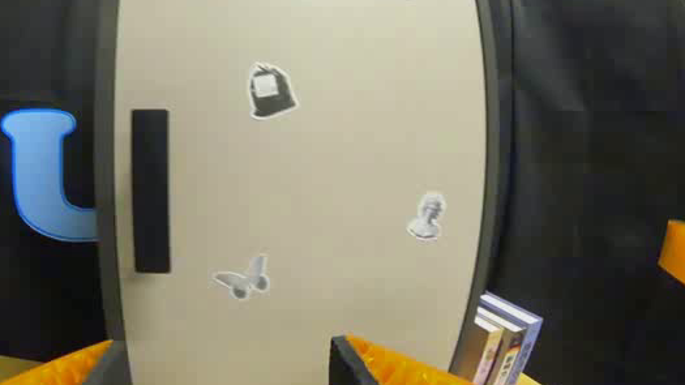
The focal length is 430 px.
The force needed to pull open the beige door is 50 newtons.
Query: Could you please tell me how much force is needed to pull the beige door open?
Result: Pulling the beige door open takes 50 newtons of force.
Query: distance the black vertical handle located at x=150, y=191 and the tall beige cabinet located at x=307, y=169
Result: 13.1cm
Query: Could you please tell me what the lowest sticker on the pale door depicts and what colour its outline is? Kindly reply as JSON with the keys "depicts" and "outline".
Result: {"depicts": "butterfly", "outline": "white"}
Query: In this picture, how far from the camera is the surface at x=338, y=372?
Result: 14.7cm
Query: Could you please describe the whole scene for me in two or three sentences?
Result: A large beige door with a dark frame and a black vertical handle fills the middle of the view, with three greyscale stickers on it. A blue curved shape is on the left against a dark background, and a few books lean at the lower right. Shiny orange parts, some with dark edges, show along the bottom and at the right edge.
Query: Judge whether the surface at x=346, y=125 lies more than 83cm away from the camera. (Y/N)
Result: N
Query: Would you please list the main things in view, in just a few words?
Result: Beige door, black handle, stickers, books, blue curved shape, orange gripper parts
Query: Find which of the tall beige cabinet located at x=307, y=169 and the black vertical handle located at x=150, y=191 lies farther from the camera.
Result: The tall beige cabinet
